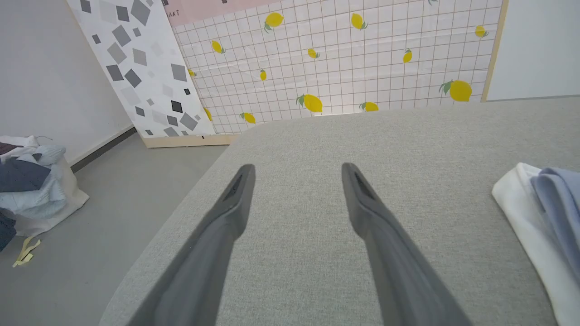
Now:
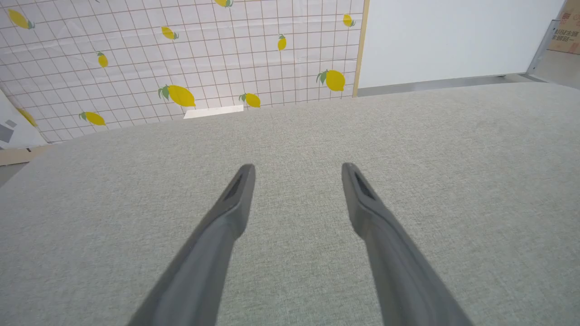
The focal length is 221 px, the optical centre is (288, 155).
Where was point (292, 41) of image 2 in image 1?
[418, 54]
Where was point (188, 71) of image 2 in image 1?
[321, 83]
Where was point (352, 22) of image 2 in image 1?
[485, 33]
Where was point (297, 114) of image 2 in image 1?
[435, 112]
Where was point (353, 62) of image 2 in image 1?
[483, 72]
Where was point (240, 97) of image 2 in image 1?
[360, 105]
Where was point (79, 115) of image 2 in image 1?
[240, 114]
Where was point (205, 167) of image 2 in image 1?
[371, 140]
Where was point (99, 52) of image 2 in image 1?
[262, 69]
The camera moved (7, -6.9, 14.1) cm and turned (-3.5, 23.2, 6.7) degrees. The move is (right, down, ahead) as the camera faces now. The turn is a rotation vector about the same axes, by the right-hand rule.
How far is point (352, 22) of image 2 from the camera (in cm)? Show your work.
Match in image 1: (485, 33)
Lens distortion: too large to triangulate
Depth ≈ 75.7 cm
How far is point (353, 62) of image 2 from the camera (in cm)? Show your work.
Match in image 1: (483, 72)
Lens distortion: too large to triangulate
Depth ≈ 84.6 cm
